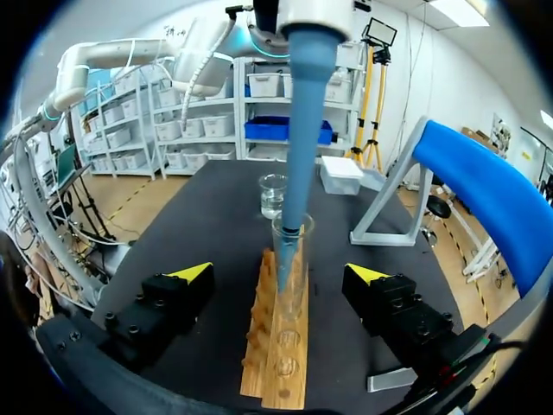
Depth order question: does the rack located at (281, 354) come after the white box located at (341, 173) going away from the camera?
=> No
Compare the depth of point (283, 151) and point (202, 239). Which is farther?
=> Point (283, 151)
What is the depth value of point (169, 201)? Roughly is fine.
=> 0.45 metres
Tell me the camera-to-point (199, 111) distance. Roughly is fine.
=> 2.08 metres
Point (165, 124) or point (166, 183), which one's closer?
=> Point (165, 124)
